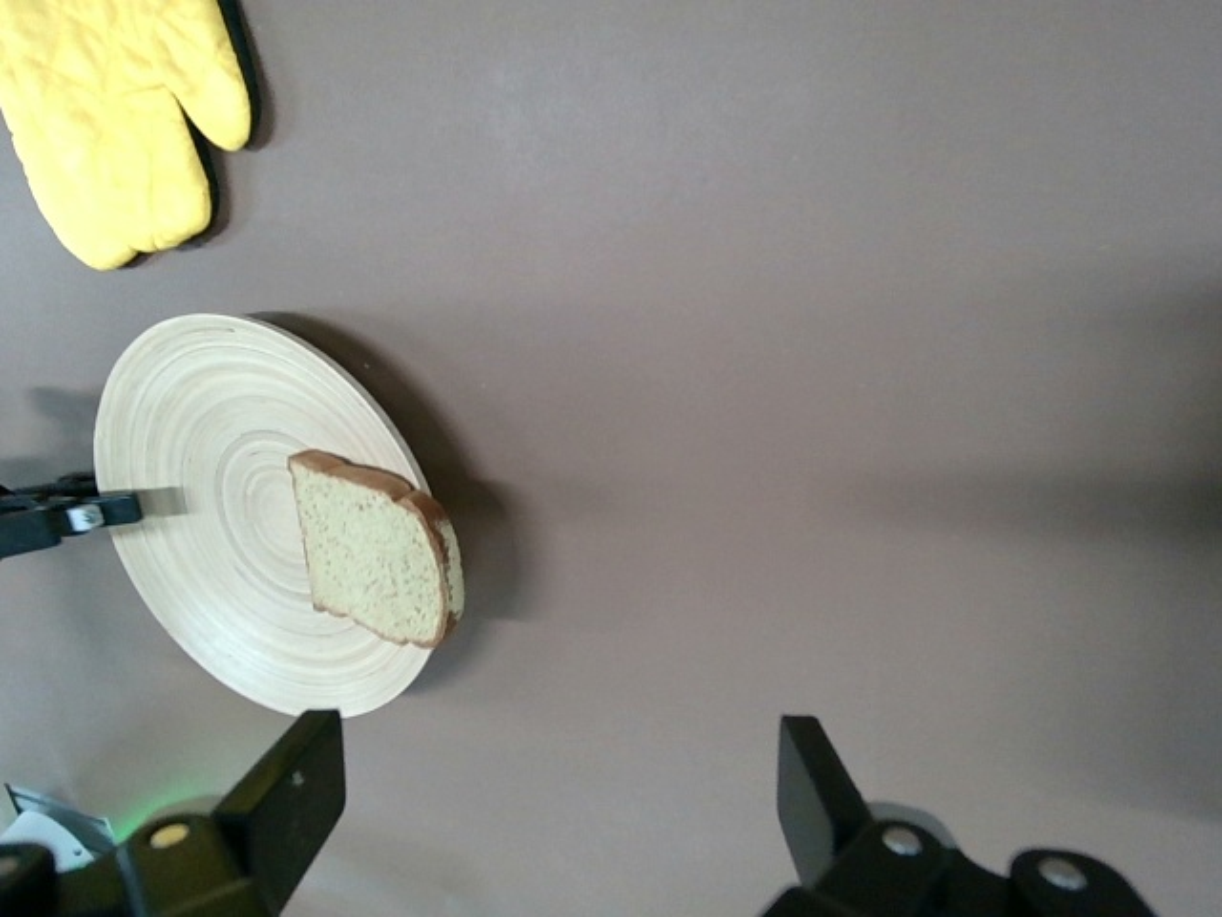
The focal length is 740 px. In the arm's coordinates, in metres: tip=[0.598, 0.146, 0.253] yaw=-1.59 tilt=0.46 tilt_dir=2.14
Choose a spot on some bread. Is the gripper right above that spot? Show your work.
Bread: at (384, 564)
Going straight down, the gripper lands at: (775, 412)
Offset right in the picture ≈ -0.225 m
Offset up in the picture ≈ -0.107 m
Picture right, in the arm's axes = (cos(yaw), sin(yaw)) = (cos(-1.59), sin(-1.59)) = (-0.019, -1.000)
Picture up, in the arm's axes = (-sin(yaw), cos(yaw)) = (1.000, -0.019)
Move = offset right × picture right + offset up × picture up = -0.225 × (-0.019, -1.000) + (-0.107) × (1.000, -0.019) = (-0.103, 0.227) m
New position = tip + move = (0.598, 0.146) + (-0.103, 0.227) = (0.495, 0.373) m
Distance to move = √((-0.103)² + 0.227²) = 0.249 m
Lined up (within 0.02 m)? 0.249 ≥ 0.02, so no
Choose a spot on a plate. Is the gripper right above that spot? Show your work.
Plate: at (214, 396)
Going straight down, the gripper lands at: (775, 412)
Offset right in the picture ≈ -0.372 m
Offset up in the picture ≈ -0.019 m (measured parallel to the ground, though from here the point appears above the landing spot)
Picture right, in the arm's axes = (cos(yaw), sin(yaw)) = (cos(-1.59), sin(-1.59)) = (-0.019, -1.000)
Picture up, in the arm's axes = (-sin(yaw), cos(yaw)) = (1.000, -0.019)
Move = offset right × picture right + offset up × picture up = -0.372 × (-0.019, -1.000) + (-0.019) × (1.000, -0.019) = (-0.012, 0.372) m
New position = tip + move = (0.598, 0.146) + (-0.012, 0.372) = (0.586, 0.518) m
Distance to move = √((-0.012)² + 0.372²) = 0.372 m
Lined up (within 0.02 m)? 0.372 ≥ 0.02, so no
